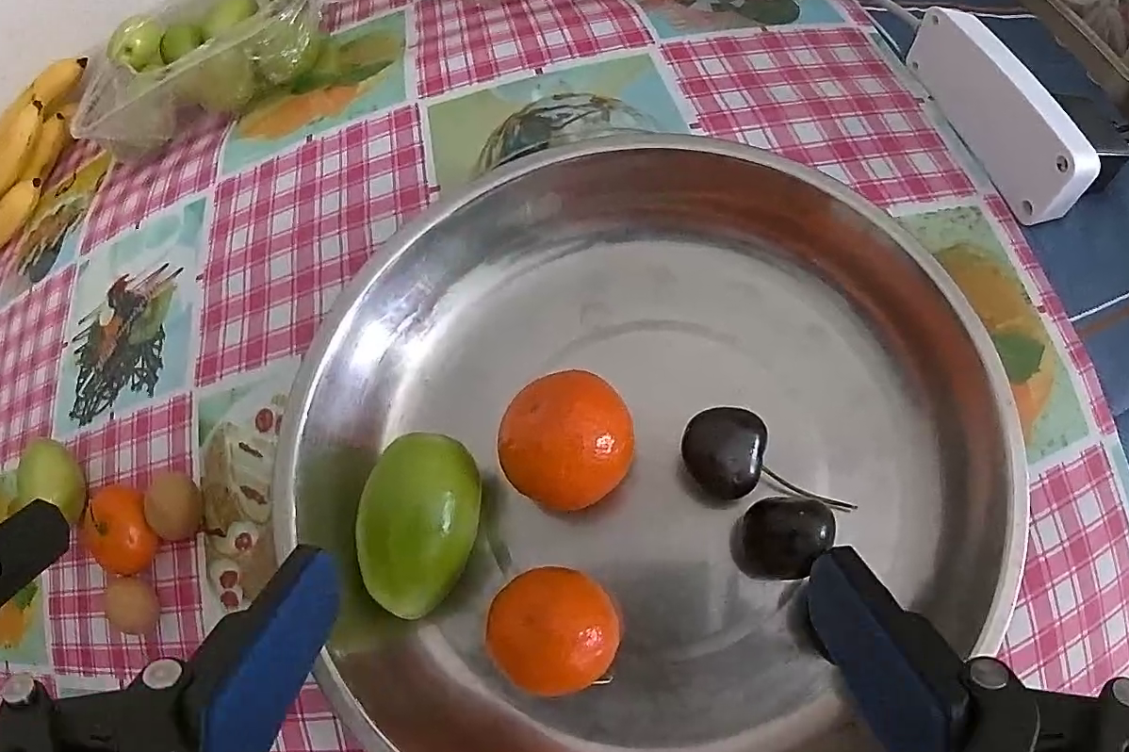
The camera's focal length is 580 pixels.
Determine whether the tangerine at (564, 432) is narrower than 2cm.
no
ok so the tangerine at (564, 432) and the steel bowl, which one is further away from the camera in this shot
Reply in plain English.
Comparing the steel bowl and the tangerine at (564, 432), the more distant object is the steel bowl.
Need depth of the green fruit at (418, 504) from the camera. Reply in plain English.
The green fruit at (418, 504) has a depth from the camera of 15.9cm.
